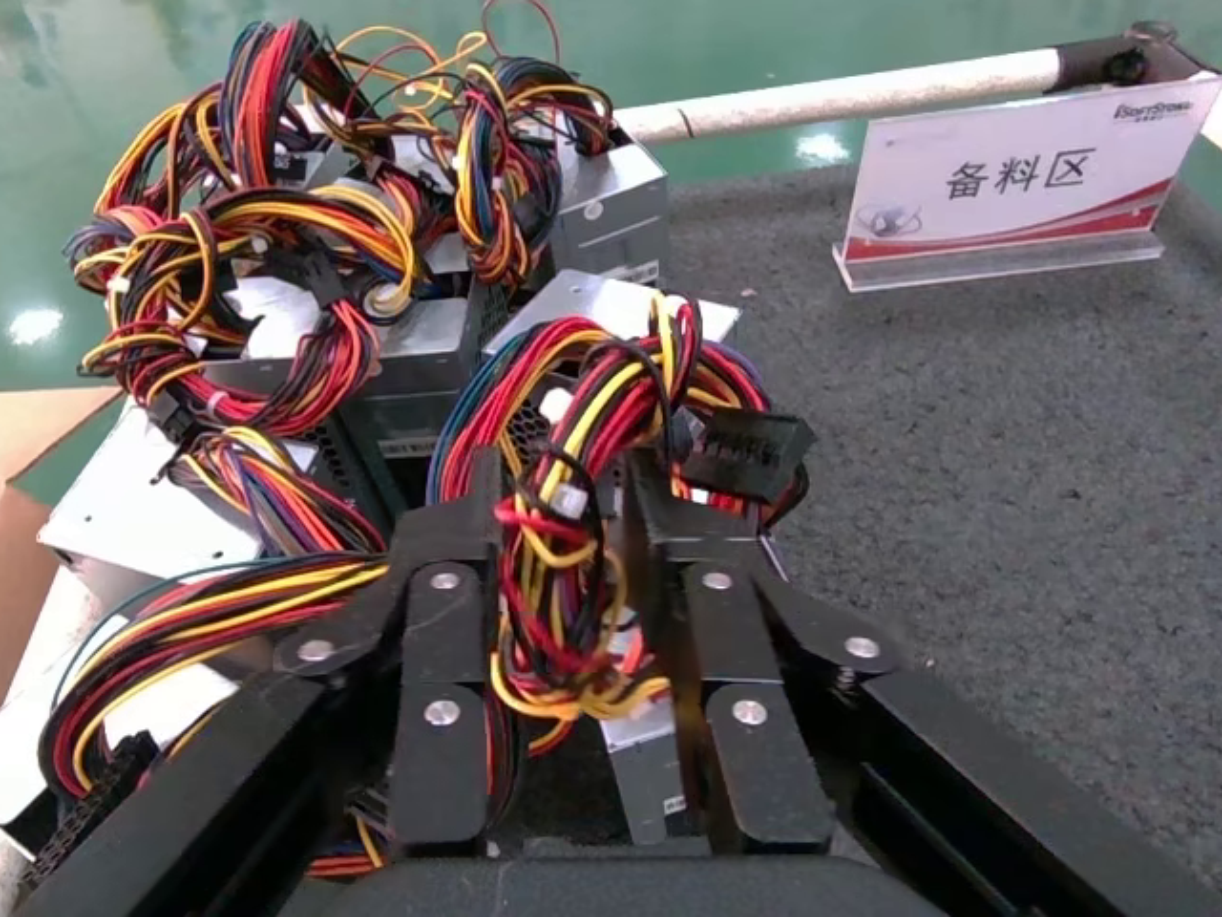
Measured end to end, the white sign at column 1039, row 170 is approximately 7.6 inches.
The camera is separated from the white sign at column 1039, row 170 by 20.0 inches.
